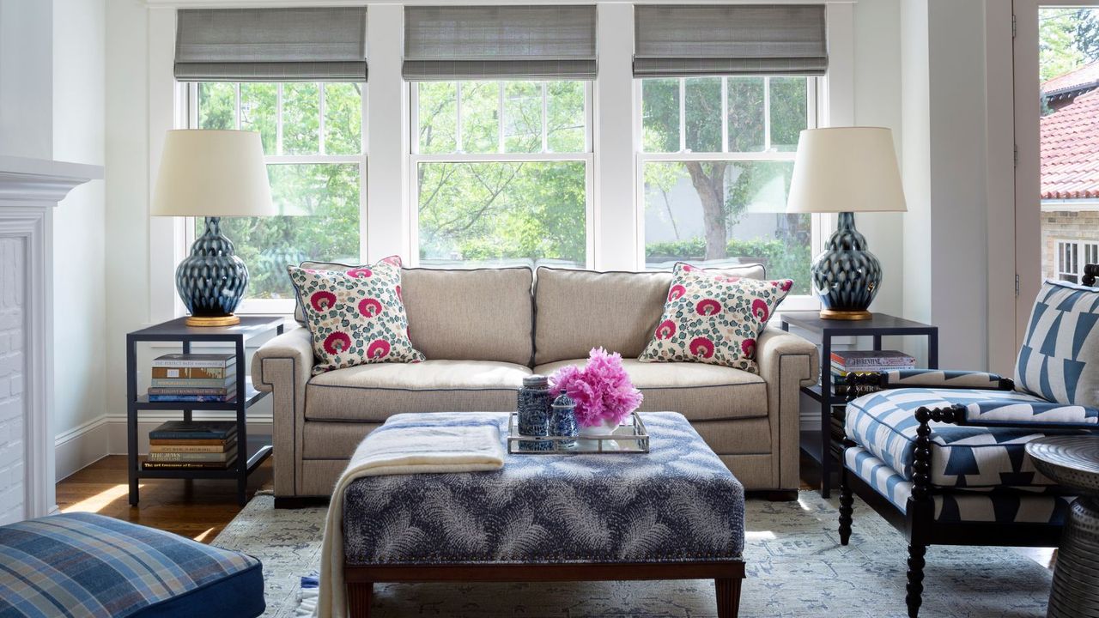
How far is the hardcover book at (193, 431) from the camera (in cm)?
398.0
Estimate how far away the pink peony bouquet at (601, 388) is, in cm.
283.2
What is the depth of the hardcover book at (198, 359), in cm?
397.5
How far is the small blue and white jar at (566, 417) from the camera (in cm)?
285.9
